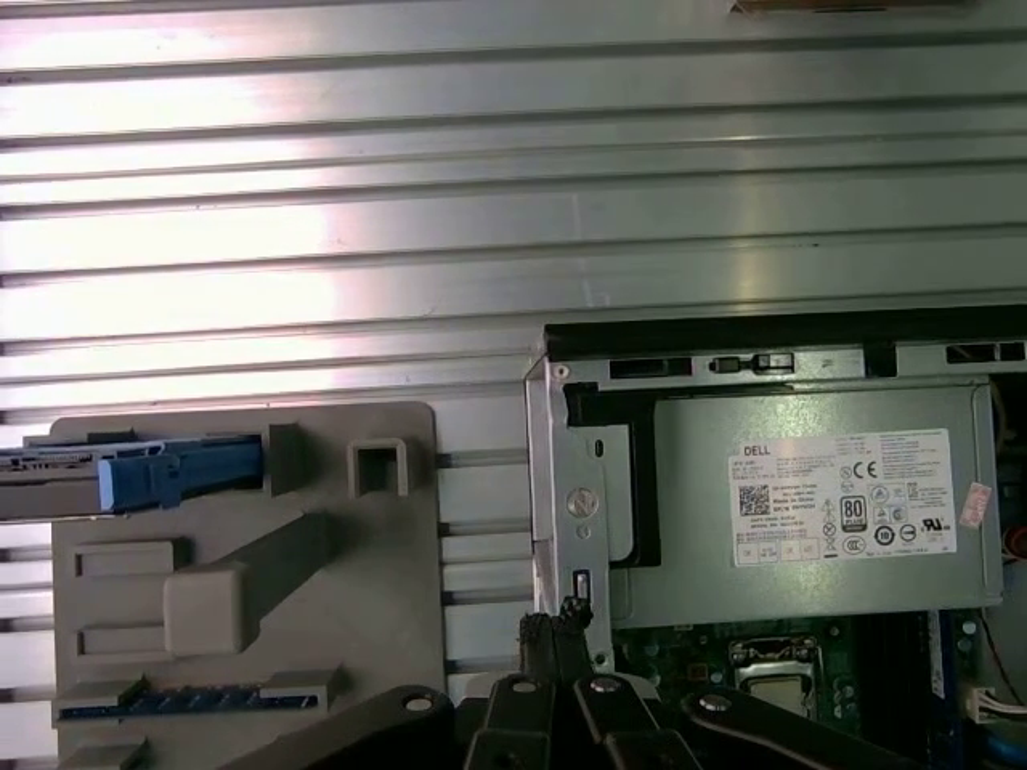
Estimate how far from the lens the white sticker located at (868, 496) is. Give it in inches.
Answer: I'd say 8.4 inches.
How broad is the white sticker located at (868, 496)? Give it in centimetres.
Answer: Close to 4.1 centimetres.
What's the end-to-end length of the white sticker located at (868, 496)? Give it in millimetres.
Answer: I'd say 76 millimetres.
